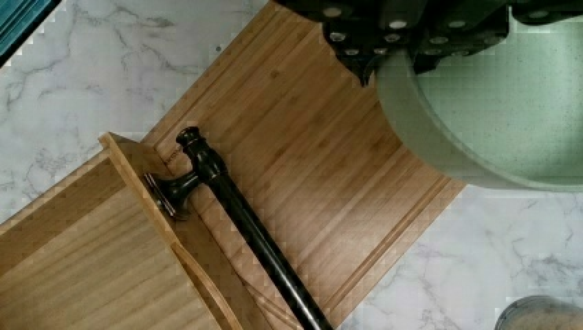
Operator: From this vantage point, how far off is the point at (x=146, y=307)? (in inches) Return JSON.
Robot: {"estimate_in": 18}
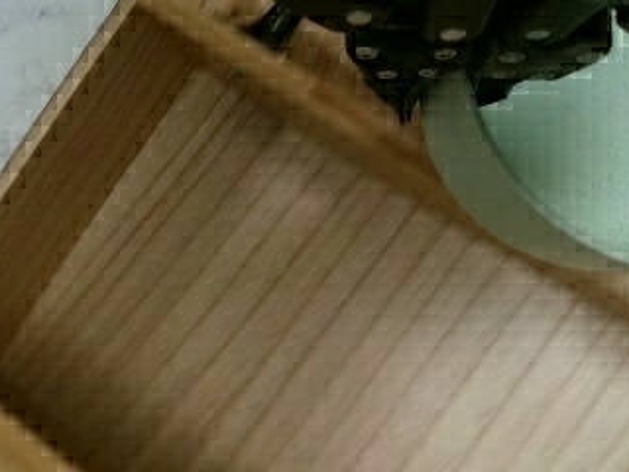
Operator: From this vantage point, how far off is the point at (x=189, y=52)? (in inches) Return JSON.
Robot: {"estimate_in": 14}
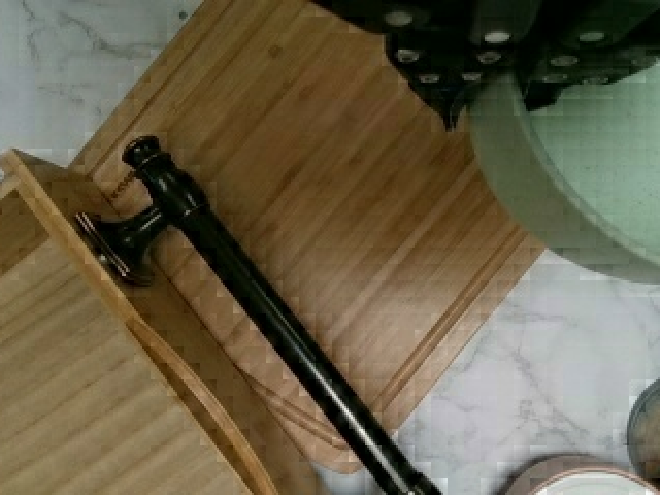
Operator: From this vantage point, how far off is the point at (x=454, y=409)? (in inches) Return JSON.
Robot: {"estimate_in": 17}
